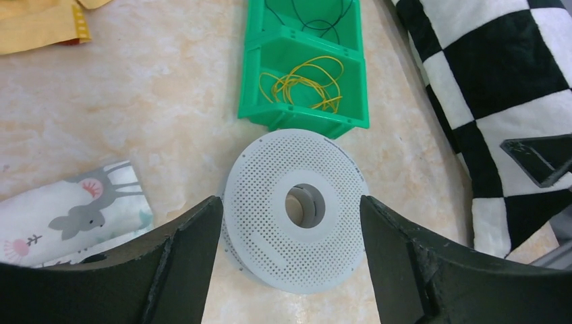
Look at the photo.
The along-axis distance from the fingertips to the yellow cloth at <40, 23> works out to 25.3 cm.
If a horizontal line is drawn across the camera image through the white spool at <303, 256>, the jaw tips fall above it.
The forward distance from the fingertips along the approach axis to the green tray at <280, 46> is 31.1 cm.
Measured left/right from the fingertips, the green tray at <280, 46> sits 1.5 cm to the left.
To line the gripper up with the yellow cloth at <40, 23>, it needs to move 28.8 cm to the left.
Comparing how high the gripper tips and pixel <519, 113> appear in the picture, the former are lower.
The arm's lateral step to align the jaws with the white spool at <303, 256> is 1.4 cm to the right.
